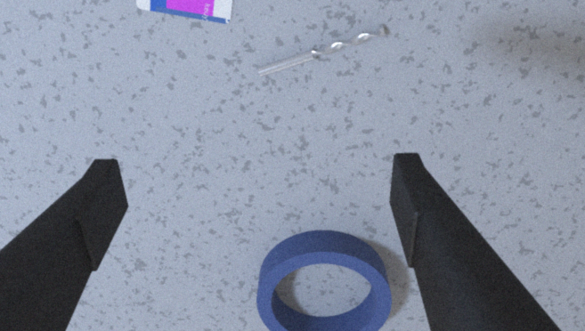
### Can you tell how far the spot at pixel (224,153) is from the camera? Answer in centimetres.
Roughly 31.9 centimetres from the viewpoint.

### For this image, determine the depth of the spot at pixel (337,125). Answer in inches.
I'd estimate 12.1 inches.

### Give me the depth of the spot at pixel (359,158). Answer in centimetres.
Estimated at 31.9 centimetres.

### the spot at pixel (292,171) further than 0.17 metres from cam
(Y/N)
Y

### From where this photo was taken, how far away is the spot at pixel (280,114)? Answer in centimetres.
Depth: 30.4 centimetres.

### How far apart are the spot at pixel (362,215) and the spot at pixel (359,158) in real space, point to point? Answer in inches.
About 1.8 inches, straight-line.

